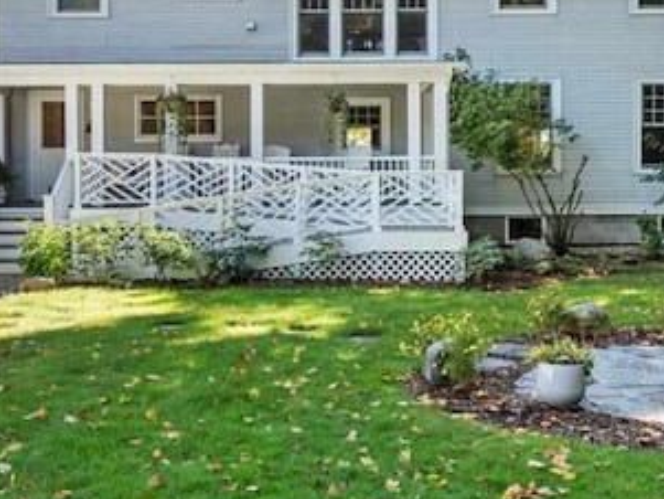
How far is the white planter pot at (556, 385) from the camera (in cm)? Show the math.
Edge pixels: (532, 385), (587, 385)
Physical size ≈ 37.4 cm
Size in the image = 587 - 532 = 55 px
Focal length ≈ 880 px
Distance = focal length * physical size / size in the image = 880 * 37.4 / 55 = 598.4 cm
